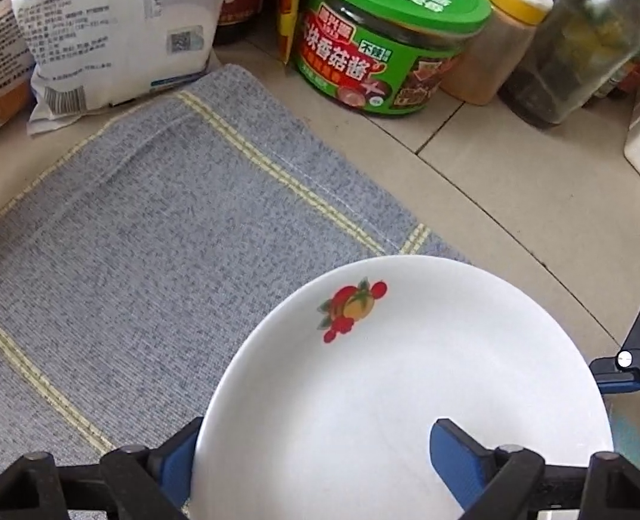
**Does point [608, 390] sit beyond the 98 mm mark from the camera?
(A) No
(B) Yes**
B

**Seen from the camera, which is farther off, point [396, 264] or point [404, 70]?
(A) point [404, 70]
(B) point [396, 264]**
A

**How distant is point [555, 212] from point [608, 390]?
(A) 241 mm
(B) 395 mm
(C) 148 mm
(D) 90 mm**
C

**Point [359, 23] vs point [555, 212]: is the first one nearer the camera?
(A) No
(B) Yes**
B

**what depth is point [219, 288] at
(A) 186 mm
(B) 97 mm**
A

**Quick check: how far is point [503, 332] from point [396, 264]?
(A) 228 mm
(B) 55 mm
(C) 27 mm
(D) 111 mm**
B

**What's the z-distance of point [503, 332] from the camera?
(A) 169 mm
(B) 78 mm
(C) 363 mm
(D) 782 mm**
A

